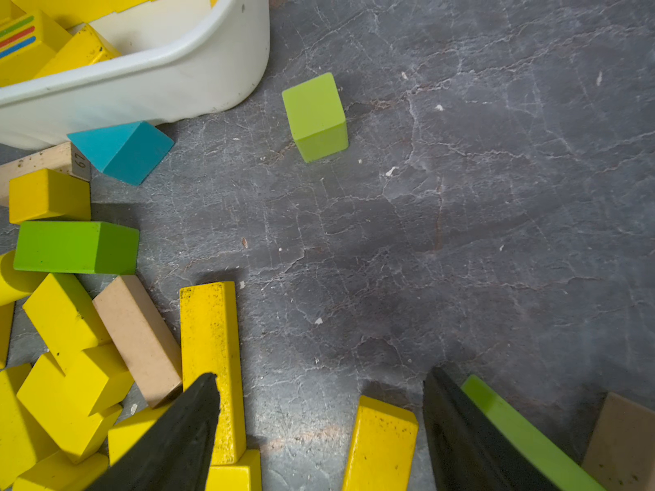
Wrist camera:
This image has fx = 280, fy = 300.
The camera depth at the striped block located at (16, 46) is 196 mm.
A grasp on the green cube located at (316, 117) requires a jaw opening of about 30 mm.
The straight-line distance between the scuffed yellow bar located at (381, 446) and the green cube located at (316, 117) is 162 mm.
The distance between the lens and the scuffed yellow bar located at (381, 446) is 137 mm.
